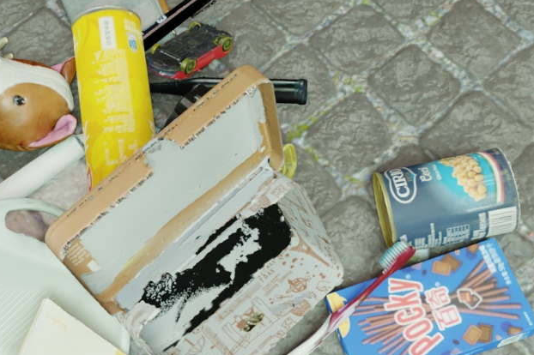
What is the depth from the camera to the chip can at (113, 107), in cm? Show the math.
Edges: (96, 8), (117, 168)
Real span across the view ≈ 15.2 cm
Apparent span = √((117 - 96)² + (168 - 8)²) = 161 px
Focal length ≈ 790 px
Distance from the camera = focal length × real span / apparent span = 790 × 15.2 / 161 = 74.6 cm
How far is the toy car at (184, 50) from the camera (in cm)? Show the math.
Edges: (151, 73), (223, 30)
Real span across the view ≈ 8.7 cm
Apparent span = √((223 - 151)² + (73 - 30)²) = 84 px
Distance from the camera = focal length × real span / apparent span = 790 × 8.7 / 84 = 81.8 cm
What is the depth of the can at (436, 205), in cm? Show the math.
Edges: (377, 215), (516, 186)
Real span across the view ≈ 12.3 cm
Apparent span = √((516 - 377)² + (215 - 186)²) = 142 px
Distance from the camera = focal length × real span / apparent span = 790 × 12.3 / 142 = 68.4 cm
